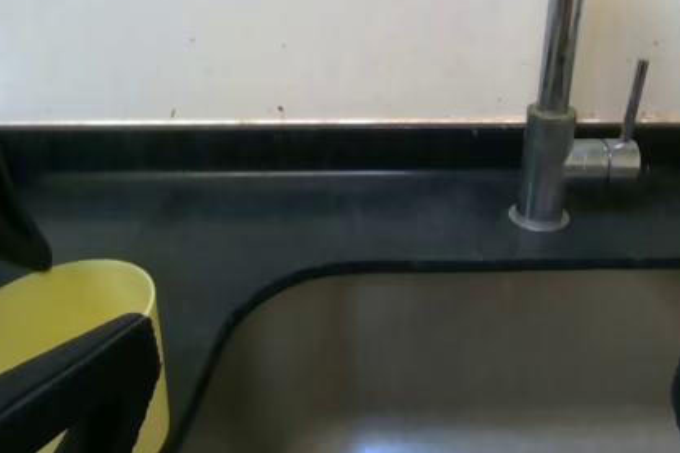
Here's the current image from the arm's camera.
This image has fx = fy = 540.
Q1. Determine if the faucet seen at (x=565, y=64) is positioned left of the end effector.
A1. No.

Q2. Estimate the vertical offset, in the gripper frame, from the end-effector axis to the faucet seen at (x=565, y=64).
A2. 39mm down.

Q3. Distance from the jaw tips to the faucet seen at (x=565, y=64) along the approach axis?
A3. Roughly 303mm.

